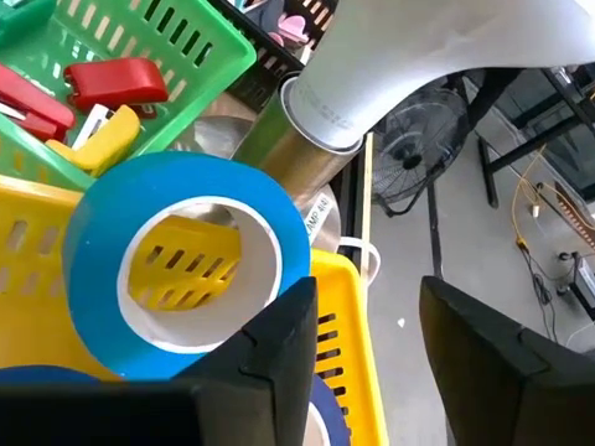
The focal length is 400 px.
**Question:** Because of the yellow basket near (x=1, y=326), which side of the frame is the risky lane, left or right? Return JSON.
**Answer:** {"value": "left"}

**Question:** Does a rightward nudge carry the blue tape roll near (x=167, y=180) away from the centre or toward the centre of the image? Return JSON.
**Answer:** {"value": "toward the centre"}

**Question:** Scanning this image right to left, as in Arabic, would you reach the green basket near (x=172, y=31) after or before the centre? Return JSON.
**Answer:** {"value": "after"}

